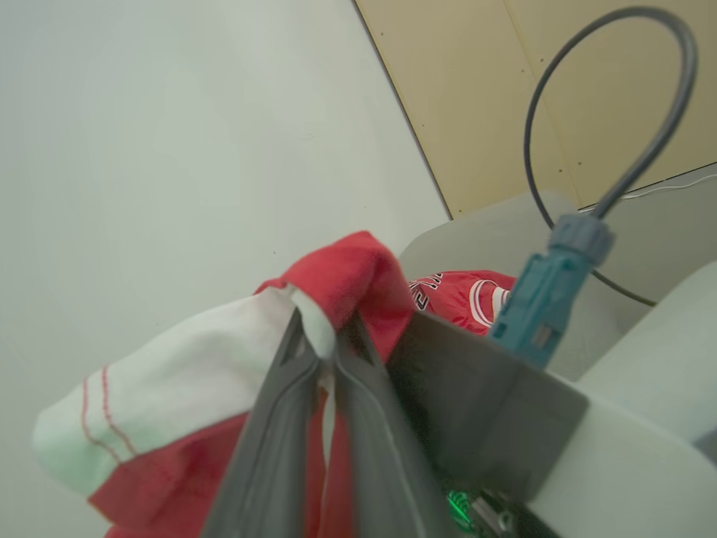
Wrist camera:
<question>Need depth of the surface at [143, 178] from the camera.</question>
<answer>About 0.625m.</answer>
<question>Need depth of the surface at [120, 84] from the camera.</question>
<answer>About 0.628m.</answer>
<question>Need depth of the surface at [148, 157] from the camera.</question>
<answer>About 0.642m.</answer>
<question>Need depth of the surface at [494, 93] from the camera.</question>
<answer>About 1.558m.</answer>
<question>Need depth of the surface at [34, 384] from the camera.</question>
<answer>About 0.435m.</answer>
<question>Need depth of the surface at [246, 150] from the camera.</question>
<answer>About 0.847m.</answer>
